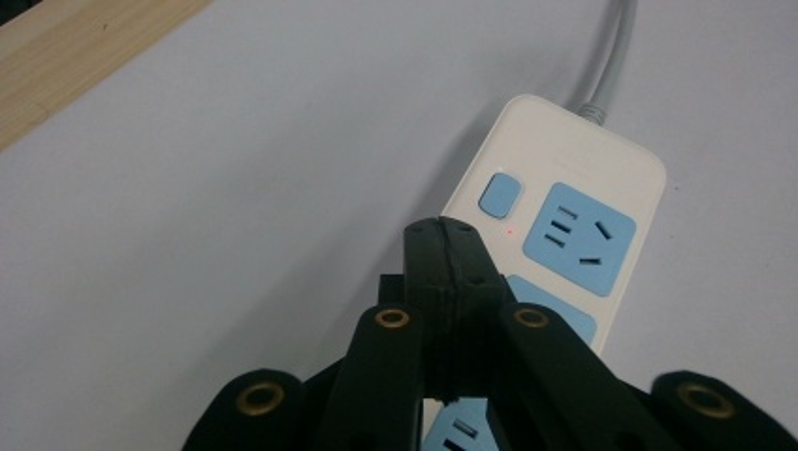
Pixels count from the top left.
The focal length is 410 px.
> If the gripper fingers can only open to 0.99 inches, is the blue switch too wide to fit between them?
[A] No
[B] Yes
A
> Hey, the place where the tiny red light located at [509, 232] is: how would the blue switch located at [501, 194] have to move to get there, in the camera's left/right, up/down and forward/back?
Right: 0.1 inches, down: 0.6 inches, back: 0.2 inches
